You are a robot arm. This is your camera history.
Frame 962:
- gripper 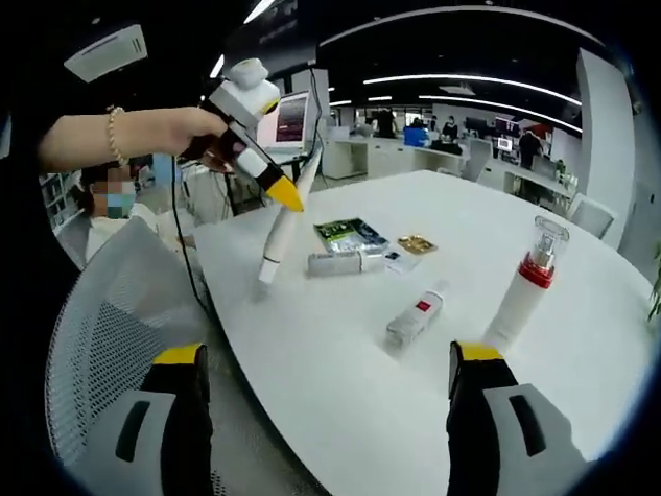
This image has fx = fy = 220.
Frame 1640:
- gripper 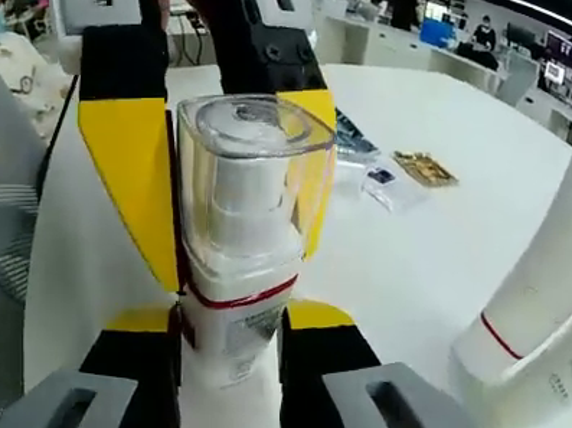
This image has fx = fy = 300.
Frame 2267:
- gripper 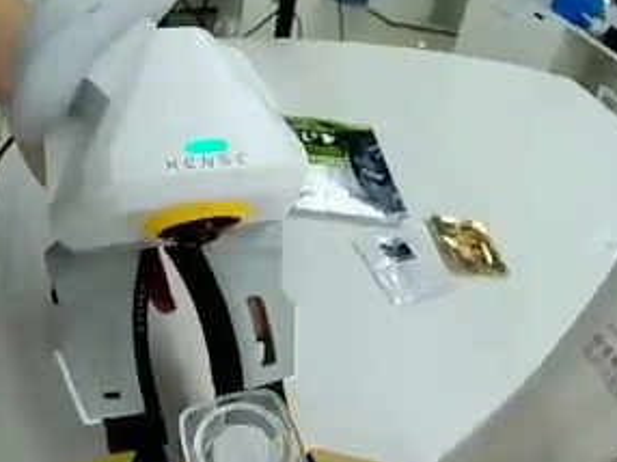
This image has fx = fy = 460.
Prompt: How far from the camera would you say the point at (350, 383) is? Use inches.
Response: The point at (350, 383) sits 10.1 in from the camera.

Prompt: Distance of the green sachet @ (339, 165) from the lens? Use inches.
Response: The depth of the green sachet @ (339, 165) is 16.2 in.

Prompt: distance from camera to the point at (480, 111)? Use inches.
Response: In camera coordinates, the point at (480, 111) has a depth of 24.0 in.

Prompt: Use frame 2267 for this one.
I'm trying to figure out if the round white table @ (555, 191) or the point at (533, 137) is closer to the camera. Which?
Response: Between the round white table @ (555, 191) and the point at (533, 137), the one closer to the camera is the round white table @ (555, 191).

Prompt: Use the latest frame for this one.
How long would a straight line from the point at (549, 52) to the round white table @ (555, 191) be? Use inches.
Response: The round white table @ (555, 191) lies at a distance from the point at (549, 52) of about 86.6 in.

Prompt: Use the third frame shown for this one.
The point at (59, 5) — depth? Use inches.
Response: The scene depth at the point at (59, 5) is 3.3 in.

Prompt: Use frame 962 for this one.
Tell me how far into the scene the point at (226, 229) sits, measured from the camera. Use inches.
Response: The estimated depth of the point at (226, 229) from the camera is 21.3 in.

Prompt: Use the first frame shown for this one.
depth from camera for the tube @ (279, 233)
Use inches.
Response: The picture puts the tube @ (279, 233) at a depth of 11.0 in.

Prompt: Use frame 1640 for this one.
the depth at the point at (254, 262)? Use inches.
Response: The camera sees the point at (254, 262) at a depth of 2.8 in.

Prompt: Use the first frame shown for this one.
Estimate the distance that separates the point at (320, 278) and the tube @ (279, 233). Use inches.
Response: The distance separating the point at (320, 278) and the tube @ (279, 233) is roughly 4.3 in.

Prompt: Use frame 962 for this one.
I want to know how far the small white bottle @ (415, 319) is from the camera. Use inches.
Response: Looking through the camera, the small white bottle @ (415, 319) is about 9.0 in away.

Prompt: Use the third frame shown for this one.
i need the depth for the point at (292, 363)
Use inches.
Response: The depth of the point at (292, 363) is 6.7 in.

